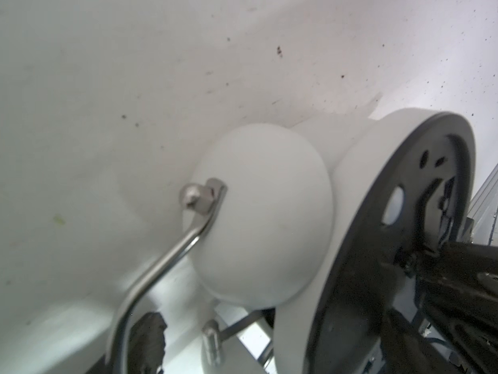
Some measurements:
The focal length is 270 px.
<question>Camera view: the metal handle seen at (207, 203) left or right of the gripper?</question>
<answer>Left.</answer>
